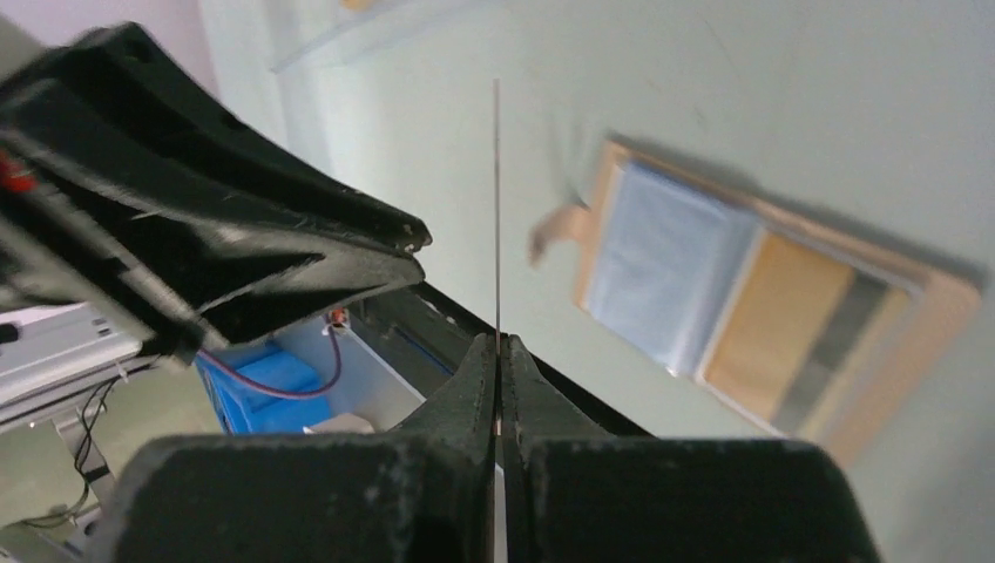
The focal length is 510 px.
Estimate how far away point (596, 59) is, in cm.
24.4
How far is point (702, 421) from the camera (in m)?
0.273
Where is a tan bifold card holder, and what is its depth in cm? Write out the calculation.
Position in the image: (782, 311)
Opposite edges: (549, 216), (920, 379)
Size in pixels = √((920 - 549)² + (379 - 216)²) = 405 px
Actual size ≈ 18.8 cm
Depth = focal length × actual size / size in pixels = 510 × 18.8 / 405 = 23.7 cm
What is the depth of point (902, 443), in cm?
20.3
